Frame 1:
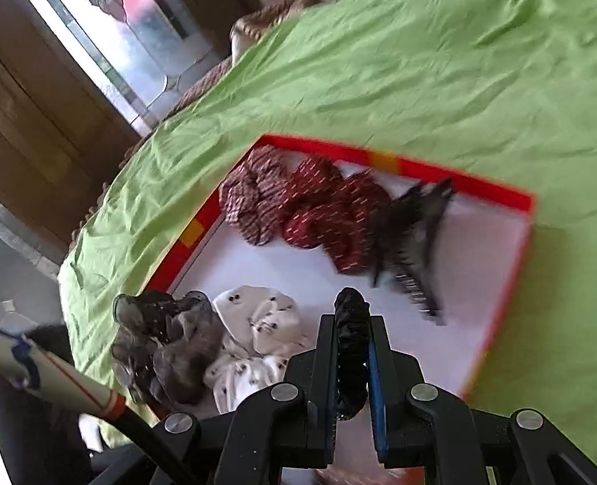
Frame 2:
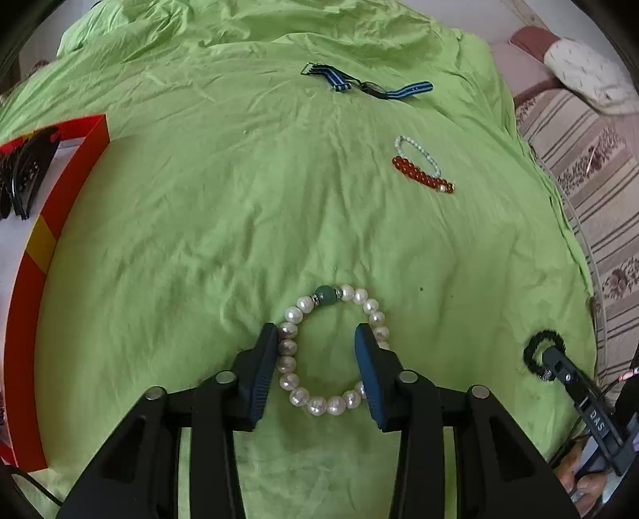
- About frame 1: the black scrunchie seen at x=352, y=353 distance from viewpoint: 105 mm
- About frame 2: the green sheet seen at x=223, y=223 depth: 136 mm
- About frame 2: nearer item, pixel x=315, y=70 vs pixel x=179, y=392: pixel x=179, y=392
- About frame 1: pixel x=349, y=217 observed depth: 237 mm
